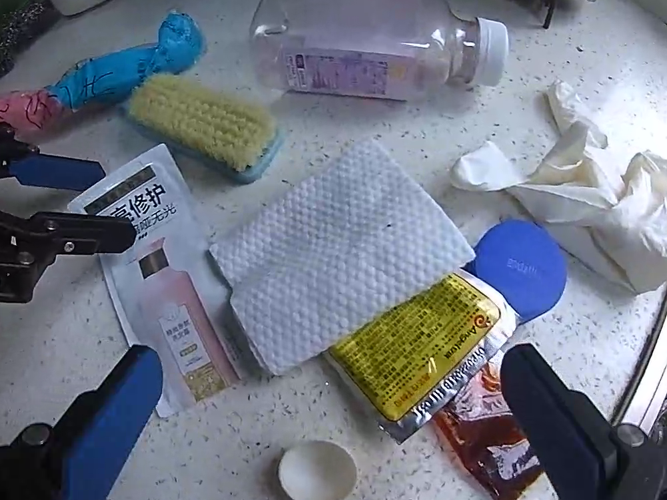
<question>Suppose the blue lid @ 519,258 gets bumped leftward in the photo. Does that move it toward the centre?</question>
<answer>yes</answer>
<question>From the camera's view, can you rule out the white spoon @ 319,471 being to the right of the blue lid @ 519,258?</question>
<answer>yes</answer>
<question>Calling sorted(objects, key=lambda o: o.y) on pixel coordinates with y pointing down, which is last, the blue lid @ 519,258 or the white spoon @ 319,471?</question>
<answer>the white spoon</answer>
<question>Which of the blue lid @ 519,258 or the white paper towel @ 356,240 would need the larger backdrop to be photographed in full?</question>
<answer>the white paper towel</answer>
